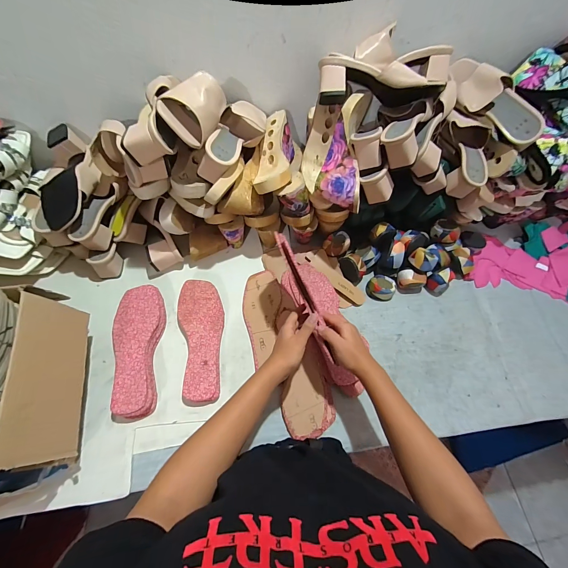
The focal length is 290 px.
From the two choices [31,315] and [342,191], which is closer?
[31,315]

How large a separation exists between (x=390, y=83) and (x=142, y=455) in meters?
0.77

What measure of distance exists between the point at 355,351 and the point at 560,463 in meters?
1.39

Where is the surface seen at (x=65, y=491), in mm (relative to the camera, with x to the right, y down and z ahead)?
(-345, 327, 458)

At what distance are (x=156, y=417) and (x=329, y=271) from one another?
0.46 metres

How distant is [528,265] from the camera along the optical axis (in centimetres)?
71.8

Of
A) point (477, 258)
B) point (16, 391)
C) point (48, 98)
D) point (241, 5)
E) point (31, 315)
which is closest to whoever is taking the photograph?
point (16, 391)

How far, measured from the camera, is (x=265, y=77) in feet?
1.93

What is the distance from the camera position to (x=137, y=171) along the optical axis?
0.48 metres

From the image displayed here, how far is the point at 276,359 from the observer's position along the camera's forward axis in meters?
0.43

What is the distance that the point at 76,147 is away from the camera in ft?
2.00

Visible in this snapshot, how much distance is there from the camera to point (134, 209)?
627mm

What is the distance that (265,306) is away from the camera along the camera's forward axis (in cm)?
62.1

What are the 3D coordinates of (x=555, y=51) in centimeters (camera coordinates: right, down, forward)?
(53.1, -45.4, 56.7)

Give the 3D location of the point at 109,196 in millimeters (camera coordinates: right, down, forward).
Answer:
(-354, -178, 590)

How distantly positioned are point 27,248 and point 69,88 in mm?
333

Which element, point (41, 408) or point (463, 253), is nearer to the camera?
point (41, 408)

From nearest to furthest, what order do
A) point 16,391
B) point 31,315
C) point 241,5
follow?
point 16,391 < point 31,315 < point 241,5

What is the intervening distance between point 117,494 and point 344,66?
2.669 ft

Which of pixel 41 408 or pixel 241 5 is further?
pixel 241 5

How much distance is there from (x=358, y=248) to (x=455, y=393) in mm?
364

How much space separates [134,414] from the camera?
1.610 ft

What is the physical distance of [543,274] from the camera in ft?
2.33
